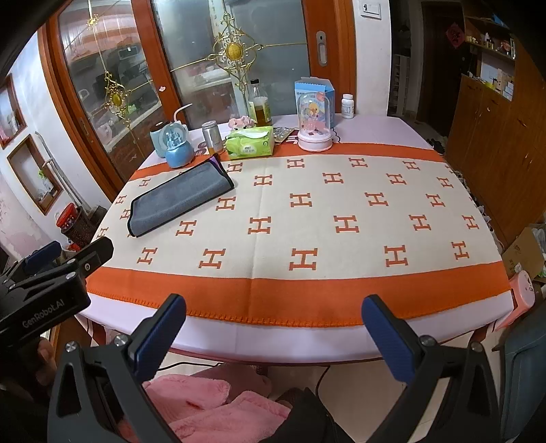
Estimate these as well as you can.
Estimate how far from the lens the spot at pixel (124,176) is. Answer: 118.4 centimetres
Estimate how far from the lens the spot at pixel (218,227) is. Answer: 44.1 centimetres
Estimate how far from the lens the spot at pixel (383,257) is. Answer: 34.4 centimetres
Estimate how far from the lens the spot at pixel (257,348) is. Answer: 28.3 centimetres
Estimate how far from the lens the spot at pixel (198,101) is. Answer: 80.1 centimetres
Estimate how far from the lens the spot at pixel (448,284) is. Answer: 28.1 centimetres
